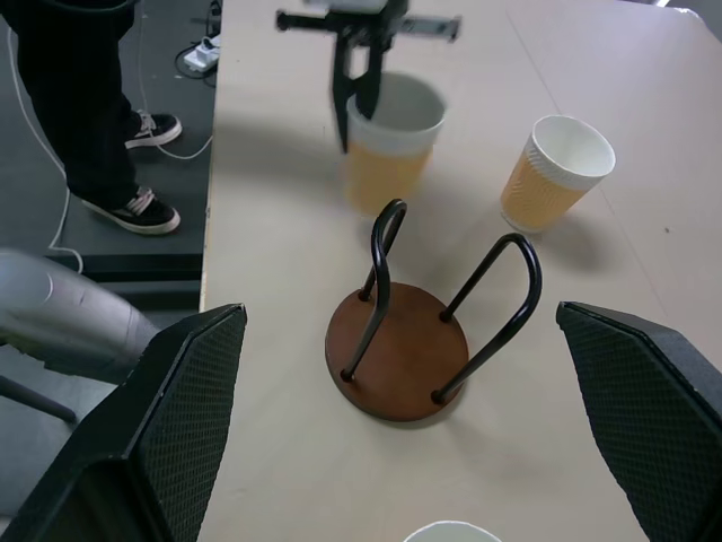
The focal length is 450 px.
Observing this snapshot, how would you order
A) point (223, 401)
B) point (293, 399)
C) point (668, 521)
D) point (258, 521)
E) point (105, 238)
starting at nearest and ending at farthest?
point (668, 521) → point (223, 401) → point (258, 521) → point (293, 399) → point (105, 238)

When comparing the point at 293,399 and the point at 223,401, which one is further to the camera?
the point at 293,399

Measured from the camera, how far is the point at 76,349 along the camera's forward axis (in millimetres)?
462

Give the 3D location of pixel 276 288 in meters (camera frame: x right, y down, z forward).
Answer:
(-0.059, 0.013, 0.339)

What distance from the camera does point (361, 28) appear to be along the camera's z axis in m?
0.277

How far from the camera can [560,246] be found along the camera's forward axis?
41.9cm

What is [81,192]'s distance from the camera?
1114 mm

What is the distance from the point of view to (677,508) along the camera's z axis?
2.58 inches

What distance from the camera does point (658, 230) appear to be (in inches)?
17.90

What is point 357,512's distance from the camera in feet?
0.884

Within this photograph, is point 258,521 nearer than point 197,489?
No

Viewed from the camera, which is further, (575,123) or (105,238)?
(105,238)

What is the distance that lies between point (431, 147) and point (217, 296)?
0.188 metres

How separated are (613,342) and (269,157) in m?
0.368

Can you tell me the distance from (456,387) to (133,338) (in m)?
0.400

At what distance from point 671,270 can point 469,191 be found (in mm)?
210

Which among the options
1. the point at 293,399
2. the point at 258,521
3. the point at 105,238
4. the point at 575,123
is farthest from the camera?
the point at 105,238

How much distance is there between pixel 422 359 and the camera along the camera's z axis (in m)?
0.323

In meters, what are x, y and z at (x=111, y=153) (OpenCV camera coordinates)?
(-0.587, -0.285, 1.065)

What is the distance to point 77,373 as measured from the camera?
49.6 cm

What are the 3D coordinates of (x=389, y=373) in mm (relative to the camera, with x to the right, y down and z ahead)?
(24, 71, 313)

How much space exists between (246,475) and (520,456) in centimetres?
18.4

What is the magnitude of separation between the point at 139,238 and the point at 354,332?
1.063m
